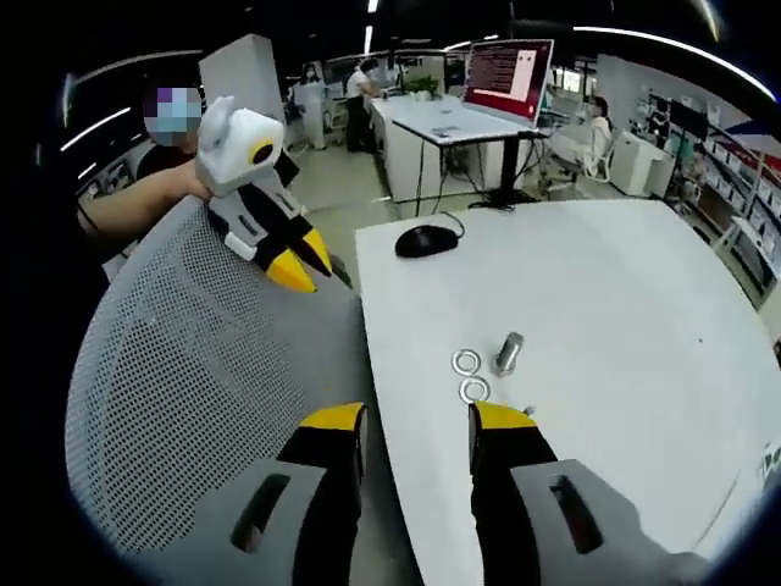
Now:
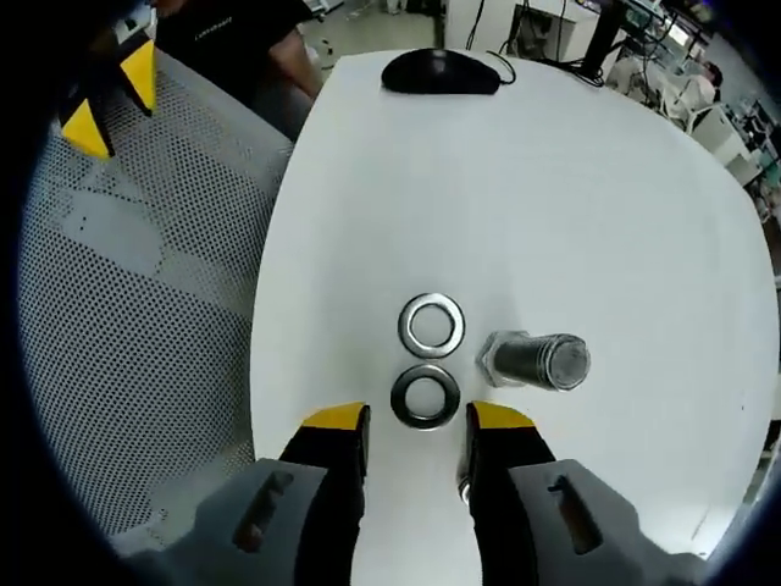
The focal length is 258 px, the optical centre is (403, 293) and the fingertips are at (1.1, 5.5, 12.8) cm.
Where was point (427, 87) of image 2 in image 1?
[422, 253]
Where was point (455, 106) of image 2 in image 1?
[440, 261]
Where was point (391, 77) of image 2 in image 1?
[401, 249]
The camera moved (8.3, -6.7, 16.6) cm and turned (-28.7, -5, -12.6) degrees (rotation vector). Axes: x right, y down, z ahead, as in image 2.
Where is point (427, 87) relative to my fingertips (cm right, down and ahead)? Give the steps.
Match in image 1: (422, 253)
Lens distortion: too large to triangulate
Depth by eye: about 17.6 cm
Right of the camera: about 2.2 cm
Down from the camera: about -18.5 cm
From the fingertips = (right, down, depth) - fingertips = (2.2, -18.5, 17.6) - (1.1, 5.5, 12.8) = (1.1, -24.0, 4.8) cm
Between the fingers? no
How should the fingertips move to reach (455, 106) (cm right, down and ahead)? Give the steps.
Match in image 1: (440, 261)
Lens distortion: too large to triangulate
Depth by eye: about 17.9 cm
Right of the camera: about 4.6 cm
Down from the camera: about -16.3 cm
From the fingertips = (right, down, depth) - fingertips = (4.6, -16.3, 17.9) - (1.1, 5.5, 12.8) = (3.5, -21.8, 5.1) cm
Between the fingers? no
